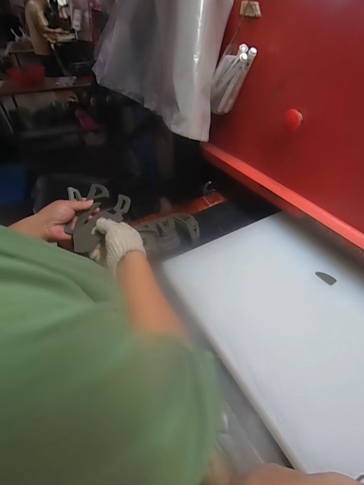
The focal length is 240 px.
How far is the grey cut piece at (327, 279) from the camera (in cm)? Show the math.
Edge pixels: (315, 271), (335, 283)
Physical size ≈ 4.5 cm
Size in pixels = √((335 - 315)² + (283 - 271)²) = 23 px
Depth = focal length × physical size / size in pixels = 240 × 4.5 / 23 = 47.0 cm
